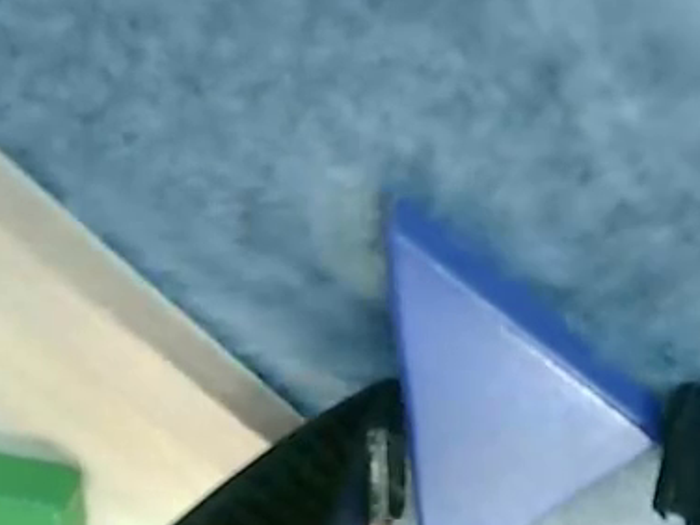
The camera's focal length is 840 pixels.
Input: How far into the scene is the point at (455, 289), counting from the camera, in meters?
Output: 0.100 m or so.
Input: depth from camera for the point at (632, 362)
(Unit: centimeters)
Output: Maybe 11.0 cm.
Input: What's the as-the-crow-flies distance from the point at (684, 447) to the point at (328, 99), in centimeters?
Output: Looks like 6.0 cm.
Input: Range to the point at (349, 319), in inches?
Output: That's 4.5 in.
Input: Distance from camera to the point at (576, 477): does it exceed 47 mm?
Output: Yes.
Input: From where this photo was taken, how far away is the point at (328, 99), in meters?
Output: That's 0.097 m.
